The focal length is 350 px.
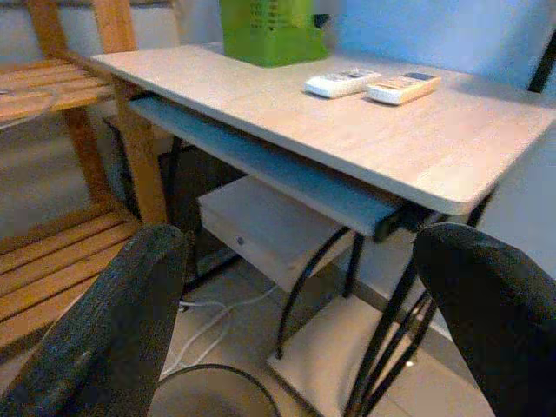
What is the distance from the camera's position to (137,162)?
29.92 inches

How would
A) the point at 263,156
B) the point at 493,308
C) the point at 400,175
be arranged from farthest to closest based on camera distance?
the point at 263,156
the point at 400,175
the point at 493,308

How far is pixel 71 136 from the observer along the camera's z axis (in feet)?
3.368

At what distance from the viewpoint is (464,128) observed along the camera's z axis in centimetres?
42.4

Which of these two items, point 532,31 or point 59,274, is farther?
point 59,274

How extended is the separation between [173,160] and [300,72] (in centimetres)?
33.1

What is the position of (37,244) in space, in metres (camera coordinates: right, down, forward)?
(-0.669, 0.112, 0.981)

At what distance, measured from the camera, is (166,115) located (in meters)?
0.575

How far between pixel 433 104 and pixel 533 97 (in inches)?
6.99

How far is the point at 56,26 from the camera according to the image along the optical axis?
35.73 inches

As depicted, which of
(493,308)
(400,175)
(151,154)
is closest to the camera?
(493,308)

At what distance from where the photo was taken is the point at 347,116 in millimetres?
429

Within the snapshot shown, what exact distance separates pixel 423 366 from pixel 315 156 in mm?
803

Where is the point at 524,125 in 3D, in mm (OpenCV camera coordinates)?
(315, -101, 444)

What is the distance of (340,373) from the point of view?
82.2 centimetres

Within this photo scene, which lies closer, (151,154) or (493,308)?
(493,308)

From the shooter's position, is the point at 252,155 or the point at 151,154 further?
the point at 151,154

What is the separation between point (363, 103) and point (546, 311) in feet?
1.459

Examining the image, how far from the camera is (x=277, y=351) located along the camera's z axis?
2.711 ft

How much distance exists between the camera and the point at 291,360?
2.760 ft

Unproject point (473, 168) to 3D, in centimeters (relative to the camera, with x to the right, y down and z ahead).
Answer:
(18.8, -3.5, 33.4)

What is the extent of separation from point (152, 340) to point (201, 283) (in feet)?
3.160

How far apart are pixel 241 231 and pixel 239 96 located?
379 mm
